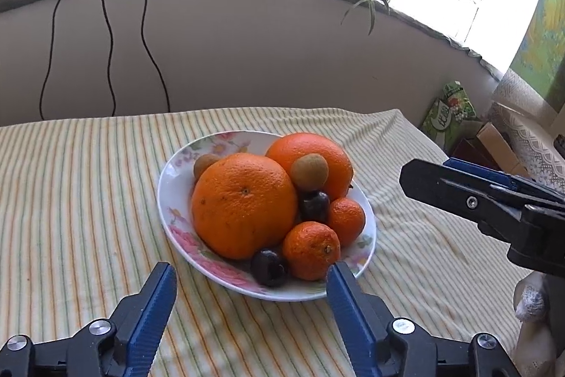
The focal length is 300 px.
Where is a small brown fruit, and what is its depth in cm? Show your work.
Pixel: (310, 169)
Endpoints: (291, 179), (328, 167)
Size in the image = √((328 − 291)² + (179 − 167)²) = 39 px
Real size ≈ 2.8 cm
Depth = focal length × real size ÷ size in the image = 300 × 2.8 ÷ 39 = 21.5 cm
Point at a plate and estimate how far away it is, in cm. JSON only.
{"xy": [177, 180], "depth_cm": 23.6}
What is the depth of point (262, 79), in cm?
55.9
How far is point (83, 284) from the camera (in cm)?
17.9
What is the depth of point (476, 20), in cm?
136.2
